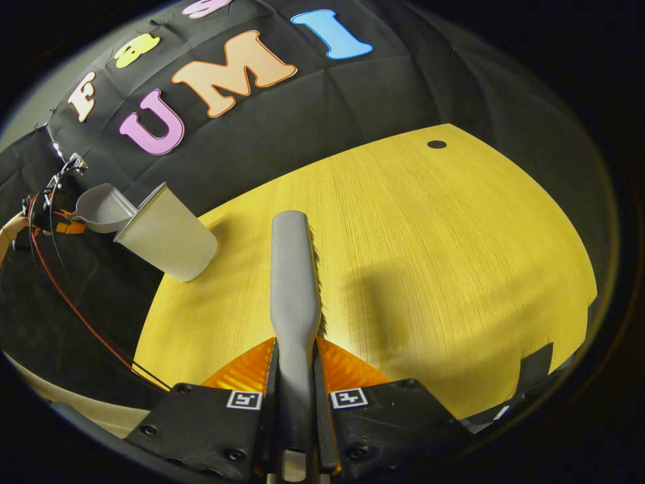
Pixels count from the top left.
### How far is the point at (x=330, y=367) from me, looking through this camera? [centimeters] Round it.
roughly 10 cm

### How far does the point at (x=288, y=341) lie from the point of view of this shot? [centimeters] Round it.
roughly 11 cm

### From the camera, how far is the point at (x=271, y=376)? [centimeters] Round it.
roughly 8 cm

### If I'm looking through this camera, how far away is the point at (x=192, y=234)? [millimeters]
roughly 434 mm

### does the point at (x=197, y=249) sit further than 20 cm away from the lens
yes

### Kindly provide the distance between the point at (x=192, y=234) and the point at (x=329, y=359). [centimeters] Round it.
roughly 46 cm

